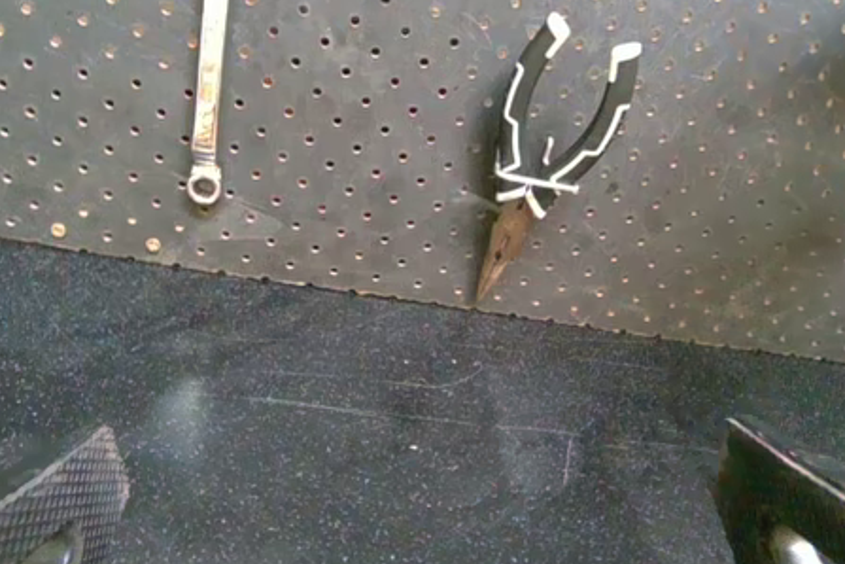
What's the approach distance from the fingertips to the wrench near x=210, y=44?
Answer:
239 millimeters
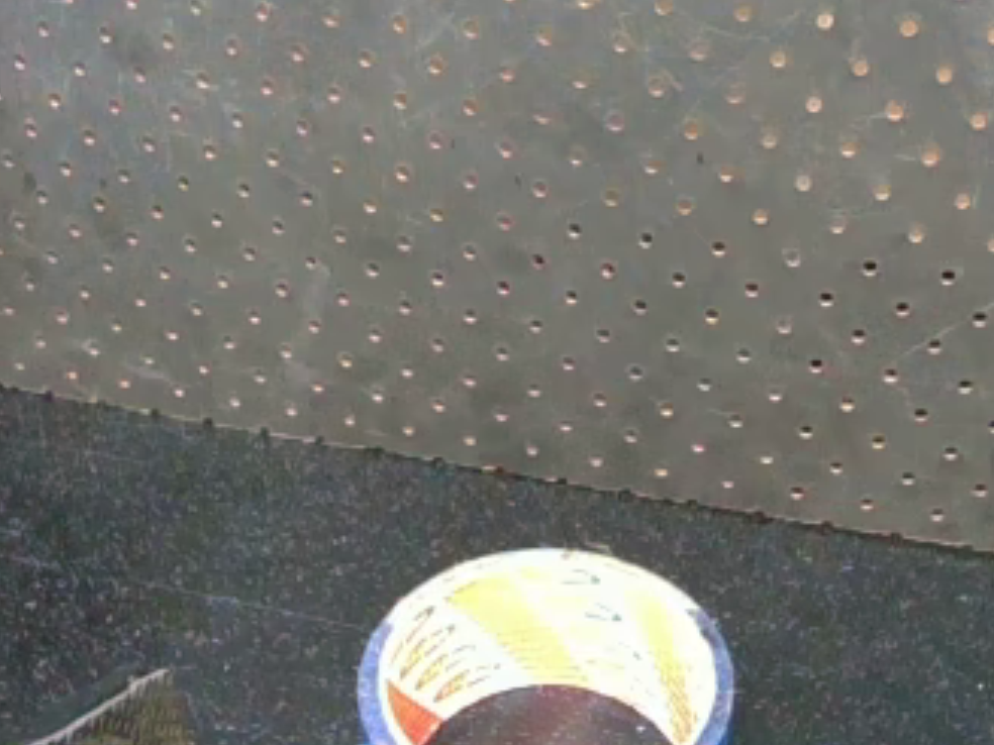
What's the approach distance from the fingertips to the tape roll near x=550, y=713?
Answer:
138 millimeters
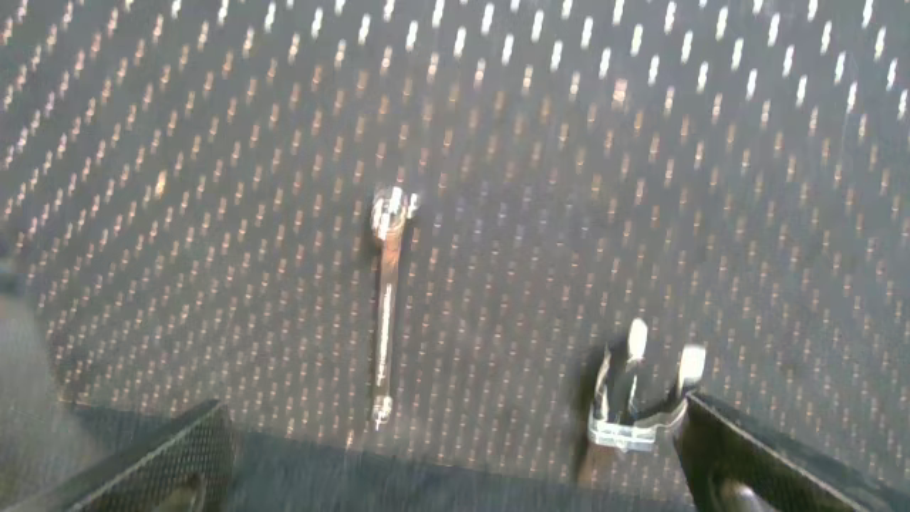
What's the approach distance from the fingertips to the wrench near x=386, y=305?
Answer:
193 millimeters
